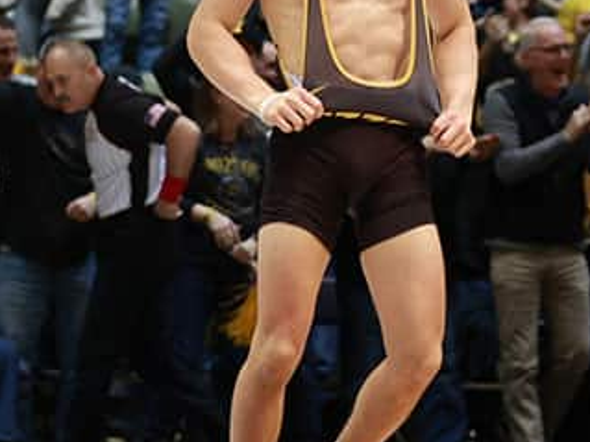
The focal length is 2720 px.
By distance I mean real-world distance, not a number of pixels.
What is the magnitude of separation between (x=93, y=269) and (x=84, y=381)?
1.06 m

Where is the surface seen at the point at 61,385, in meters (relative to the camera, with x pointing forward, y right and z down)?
(11.26, -0.96, 0.68)

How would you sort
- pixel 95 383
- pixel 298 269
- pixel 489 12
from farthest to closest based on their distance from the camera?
1. pixel 489 12
2. pixel 95 383
3. pixel 298 269

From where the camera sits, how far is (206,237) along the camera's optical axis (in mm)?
11780

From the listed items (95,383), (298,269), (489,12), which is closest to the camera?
(298,269)

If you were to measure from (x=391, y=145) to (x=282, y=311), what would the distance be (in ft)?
1.59

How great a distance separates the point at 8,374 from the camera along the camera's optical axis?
11575 millimetres

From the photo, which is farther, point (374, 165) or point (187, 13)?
point (187, 13)

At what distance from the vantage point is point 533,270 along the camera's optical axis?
12.0 metres

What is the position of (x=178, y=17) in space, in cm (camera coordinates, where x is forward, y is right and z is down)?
(1627, -70, -122)

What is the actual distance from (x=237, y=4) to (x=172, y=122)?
4214 mm

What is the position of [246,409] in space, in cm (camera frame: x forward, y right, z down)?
(650, -11, 45)

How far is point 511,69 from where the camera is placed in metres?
13.3

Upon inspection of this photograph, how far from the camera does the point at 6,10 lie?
15076 millimetres

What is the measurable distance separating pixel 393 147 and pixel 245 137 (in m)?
5.55

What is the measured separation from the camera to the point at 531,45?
12.0 m

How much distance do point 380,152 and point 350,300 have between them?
17.8ft

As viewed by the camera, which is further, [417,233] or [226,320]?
[226,320]

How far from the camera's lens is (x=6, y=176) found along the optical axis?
461 inches

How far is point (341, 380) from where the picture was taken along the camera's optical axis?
39.6 feet

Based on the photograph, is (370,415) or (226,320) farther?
(226,320)

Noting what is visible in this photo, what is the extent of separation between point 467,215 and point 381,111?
5.79m

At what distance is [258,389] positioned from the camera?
6443 mm
